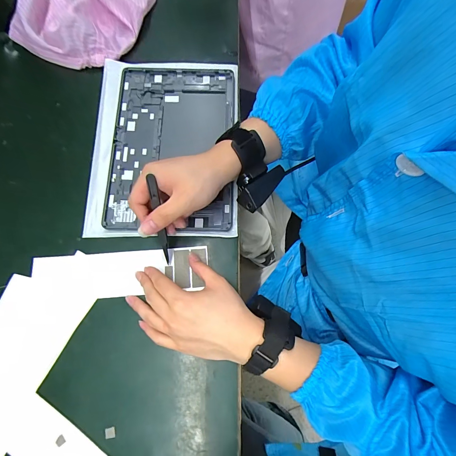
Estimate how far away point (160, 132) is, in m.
0.39
